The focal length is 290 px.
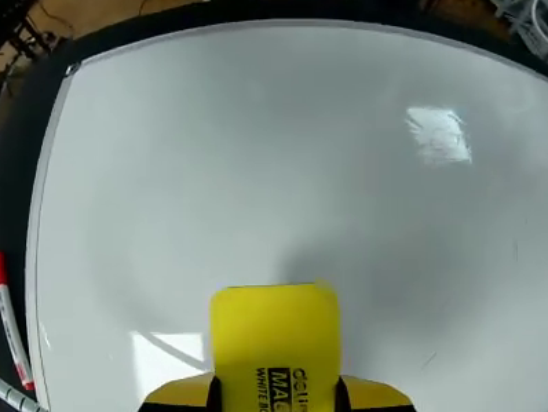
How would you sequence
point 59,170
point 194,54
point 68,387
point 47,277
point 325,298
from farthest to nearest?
point 194,54 > point 59,170 > point 47,277 > point 68,387 > point 325,298

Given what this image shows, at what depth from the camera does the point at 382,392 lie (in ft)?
0.256

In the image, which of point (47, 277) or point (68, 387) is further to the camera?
point (47, 277)

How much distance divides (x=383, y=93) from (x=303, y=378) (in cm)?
23.5

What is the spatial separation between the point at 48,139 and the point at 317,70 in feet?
0.901

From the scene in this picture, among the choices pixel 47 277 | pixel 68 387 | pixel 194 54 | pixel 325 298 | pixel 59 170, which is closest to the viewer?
pixel 325 298

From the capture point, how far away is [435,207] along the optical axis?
0.666 ft

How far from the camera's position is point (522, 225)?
199mm

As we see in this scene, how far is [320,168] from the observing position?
0.212 metres

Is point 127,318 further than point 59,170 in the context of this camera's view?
No

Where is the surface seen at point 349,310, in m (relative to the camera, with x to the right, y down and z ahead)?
(0.051, 0.070, 0.182)

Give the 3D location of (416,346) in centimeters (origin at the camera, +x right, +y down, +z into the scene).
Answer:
(10.4, 9.7, 17.2)

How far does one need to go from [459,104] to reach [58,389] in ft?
1.501

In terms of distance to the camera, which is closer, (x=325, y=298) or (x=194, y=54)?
(x=325, y=298)

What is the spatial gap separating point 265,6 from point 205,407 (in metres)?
0.356

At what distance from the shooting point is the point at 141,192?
0.210m

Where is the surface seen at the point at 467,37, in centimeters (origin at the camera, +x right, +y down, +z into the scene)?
(24.5, -23.4, 27.0)

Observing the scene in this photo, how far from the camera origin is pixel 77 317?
18.1cm

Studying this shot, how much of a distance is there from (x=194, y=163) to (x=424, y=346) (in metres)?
0.220

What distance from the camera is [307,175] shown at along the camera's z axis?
8.29 inches

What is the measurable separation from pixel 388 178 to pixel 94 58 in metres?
0.341

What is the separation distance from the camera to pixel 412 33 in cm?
26.3

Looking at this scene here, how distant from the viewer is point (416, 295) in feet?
0.602
